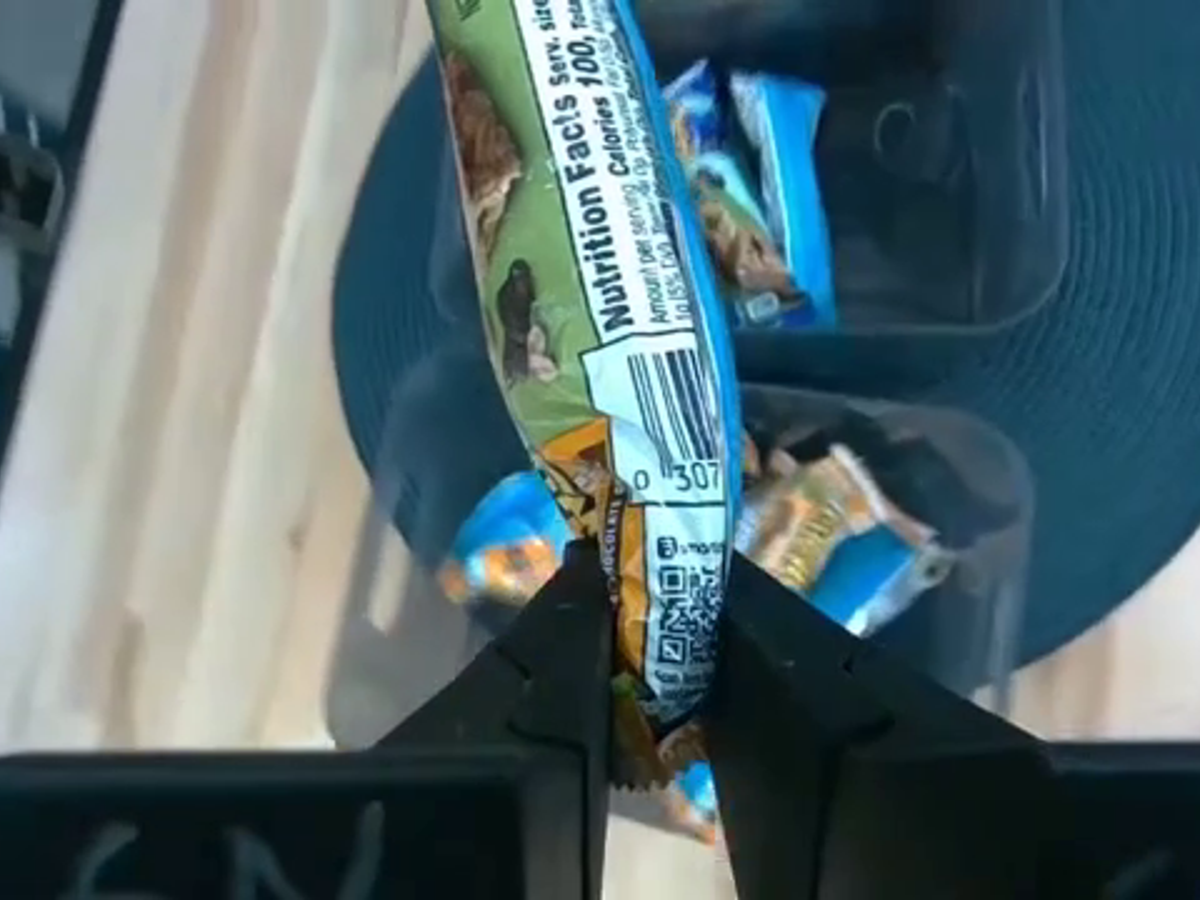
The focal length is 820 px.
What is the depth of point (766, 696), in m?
0.074
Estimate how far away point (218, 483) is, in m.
0.385
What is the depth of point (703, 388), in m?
0.092
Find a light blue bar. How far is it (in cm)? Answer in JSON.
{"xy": [661, 588], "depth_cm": 8.8}
